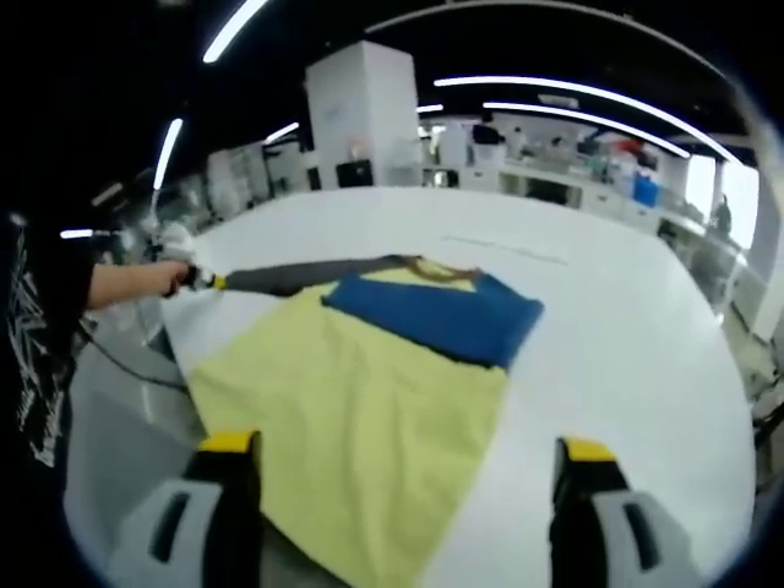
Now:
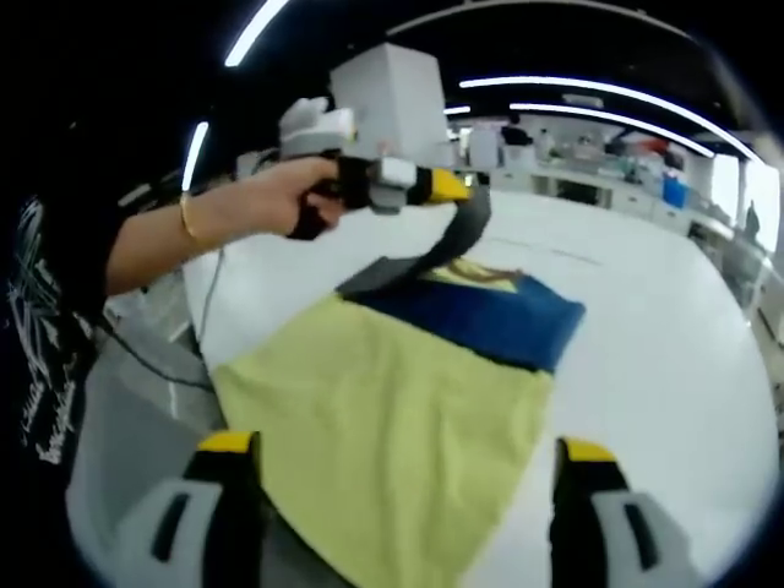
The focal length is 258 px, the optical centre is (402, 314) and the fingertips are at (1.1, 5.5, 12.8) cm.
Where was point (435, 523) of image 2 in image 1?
[399, 514]
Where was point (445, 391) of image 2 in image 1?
[405, 388]
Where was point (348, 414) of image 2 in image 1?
[314, 412]
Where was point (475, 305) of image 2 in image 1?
[435, 304]
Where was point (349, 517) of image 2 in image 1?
[320, 510]
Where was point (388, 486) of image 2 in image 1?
[355, 481]
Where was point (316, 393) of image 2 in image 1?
[284, 393]
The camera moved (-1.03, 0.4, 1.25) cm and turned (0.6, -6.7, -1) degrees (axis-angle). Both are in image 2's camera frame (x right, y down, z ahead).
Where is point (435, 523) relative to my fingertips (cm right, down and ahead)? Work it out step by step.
Match in image 1: (399, 514)
Lens distortion: too large to triangulate
Depth by eye ≈ 13.5 cm
Right of the camera ≈ 2.3 cm
Down from the camera ≈ 14.6 cm
From the fingertips = (right, down, depth) - fingertips = (2.3, 14.6, 13.5) - (1.1, 5.5, 12.8) = (1.2, 9.1, 0.7) cm
Between the fingers? no
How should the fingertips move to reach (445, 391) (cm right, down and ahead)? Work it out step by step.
Match in image 1: (405, 388)
Lens distortion: too large to triangulate
Depth by eye ≈ 22.8 cm
Right of the camera ≈ 3.9 cm
Down from the camera ≈ 7.0 cm
From the fingertips = (right, down, depth) - fingertips = (3.9, 7.0, 22.8) - (1.1, 5.5, 12.8) = (2.8, 1.5, 10.0) cm
Between the fingers? no
